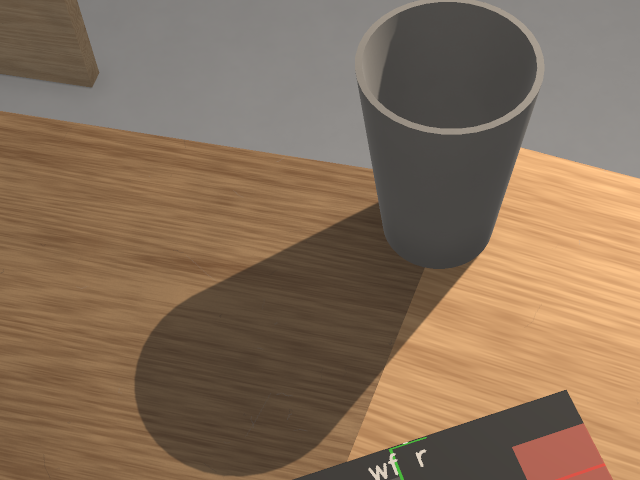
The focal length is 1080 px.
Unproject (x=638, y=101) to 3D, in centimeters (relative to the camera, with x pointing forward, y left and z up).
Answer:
(168.9, -49.6, 21.6)

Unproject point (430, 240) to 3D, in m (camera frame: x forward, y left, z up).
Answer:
(0.504, -0.051, 0.000)

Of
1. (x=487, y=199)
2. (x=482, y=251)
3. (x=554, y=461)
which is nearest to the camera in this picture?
(x=554, y=461)

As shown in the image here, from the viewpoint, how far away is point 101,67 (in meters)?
1.786

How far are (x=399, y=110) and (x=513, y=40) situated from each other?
0.222ft

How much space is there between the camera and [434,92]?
1.672ft

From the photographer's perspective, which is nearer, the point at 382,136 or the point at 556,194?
the point at 382,136

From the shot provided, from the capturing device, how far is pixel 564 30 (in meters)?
1.784

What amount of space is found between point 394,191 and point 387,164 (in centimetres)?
1.9

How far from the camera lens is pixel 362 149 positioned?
166.0cm

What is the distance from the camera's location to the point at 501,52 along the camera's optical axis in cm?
47.7

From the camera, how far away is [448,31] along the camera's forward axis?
482 millimetres

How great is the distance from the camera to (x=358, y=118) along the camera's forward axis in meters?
1.696

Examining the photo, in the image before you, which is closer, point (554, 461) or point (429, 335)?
point (554, 461)

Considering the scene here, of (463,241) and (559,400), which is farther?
(463,241)

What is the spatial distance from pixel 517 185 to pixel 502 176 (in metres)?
0.085

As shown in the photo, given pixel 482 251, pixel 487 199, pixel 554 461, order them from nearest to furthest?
pixel 554 461 < pixel 487 199 < pixel 482 251

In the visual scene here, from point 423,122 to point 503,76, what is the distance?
2.09 inches

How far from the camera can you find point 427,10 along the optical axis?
47.3 centimetres

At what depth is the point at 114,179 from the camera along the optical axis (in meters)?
0.570

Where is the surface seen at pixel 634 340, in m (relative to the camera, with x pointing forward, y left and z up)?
(0.501, -0.145, -0.046)

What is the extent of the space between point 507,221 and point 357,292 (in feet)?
0.280

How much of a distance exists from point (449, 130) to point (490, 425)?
11.9 centimetres
